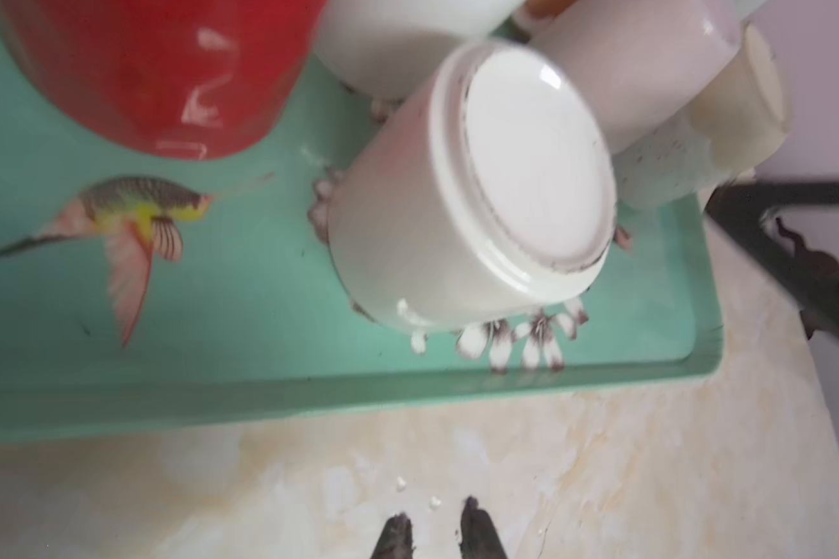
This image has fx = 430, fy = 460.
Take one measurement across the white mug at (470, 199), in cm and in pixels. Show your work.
Actual size ≈ 7.9 cm
Opposite edges: (388, 121), (573, 296)
Size in the image = √((573 − 388)² + (296 − 121)²) = 255 px
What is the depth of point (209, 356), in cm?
14.4
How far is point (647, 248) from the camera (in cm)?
33.2
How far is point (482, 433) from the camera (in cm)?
20.9
